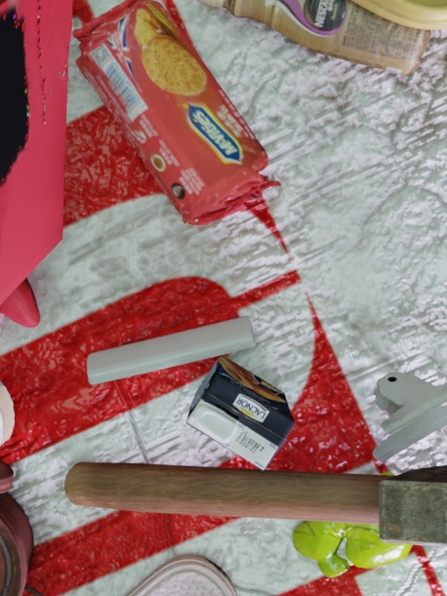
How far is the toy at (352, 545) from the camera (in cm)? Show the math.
Opposite edges: (292, 542), (410, 550)
Physical size ≈ 9.1 cm
Apparent size = √((410 - 292)² + (550 - 542)²) = 118 px
Focal length ≈ 900 px
Distance = focal length · physical size / apparent size = 900 · 9.1 / 118 = 69.4 cm
